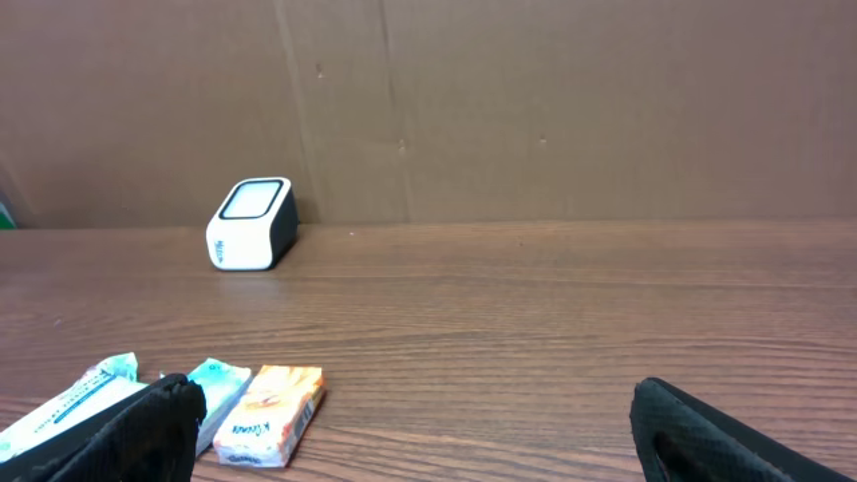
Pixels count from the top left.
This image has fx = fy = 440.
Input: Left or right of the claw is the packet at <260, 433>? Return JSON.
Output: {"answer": "left"}
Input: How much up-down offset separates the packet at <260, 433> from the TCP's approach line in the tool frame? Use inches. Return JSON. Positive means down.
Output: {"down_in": 6.6}
